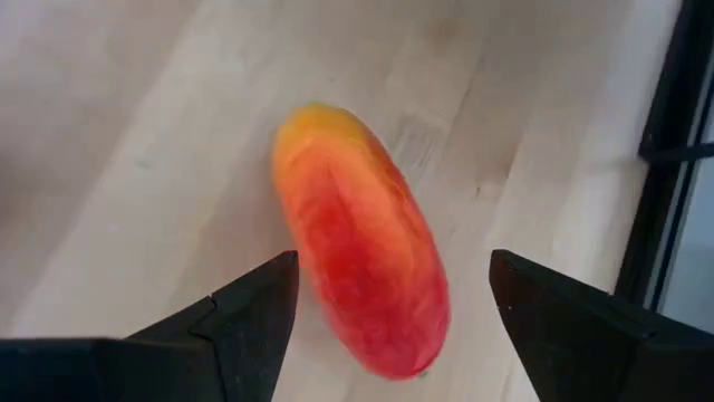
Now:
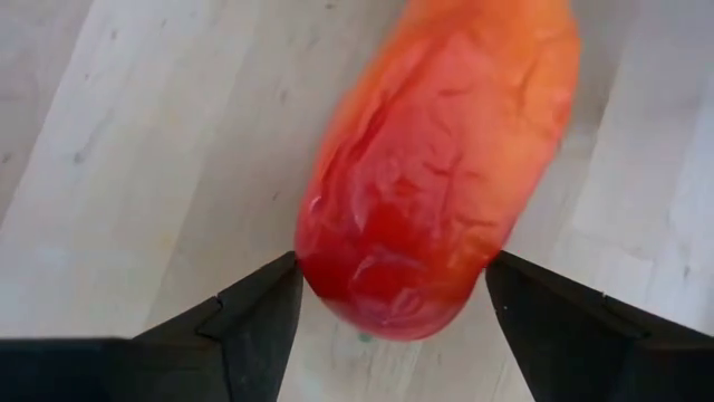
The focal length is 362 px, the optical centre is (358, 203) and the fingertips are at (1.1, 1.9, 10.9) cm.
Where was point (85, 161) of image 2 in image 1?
[147, 165]
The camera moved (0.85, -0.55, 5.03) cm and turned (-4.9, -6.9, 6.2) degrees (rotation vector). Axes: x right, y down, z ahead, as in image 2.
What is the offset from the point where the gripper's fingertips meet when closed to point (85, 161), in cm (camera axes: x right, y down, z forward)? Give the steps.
Match in image 1: (147, 165)
Lens distortion: small
Without the rotation = (147, 165) rotated by (4.9, 6.9, -6.2) degrees = (196, 156)
Parallax in x = 196 - 85 = 111 px
Pixels from centre = 196 - 358 = -162 px
Depth = (focal length × move right - pixels from centre × move ahead) / parallax = (362 × 0.85 - (-162) × 5.03) / 111 = (307.7 - (-814.86)) / 111 = 1122.56 / 111 = 10.1 cm
Right of the camera = (x - centre x) × depth / focal length = (85 - 358) × 10.1 / 362 = -7.6 cm
Down from the camera = (y - centre y) × depth / focal length = (161 - 203) × 10.1 / 362 = -1.2 cm
Offset = (right, down, depth) - fingertips = (-7.6, -1.2, 10.1) - (1.1, 1.9, 10.9) = (-8.7, -3.1, -0.8) cm
Between the fingers? no
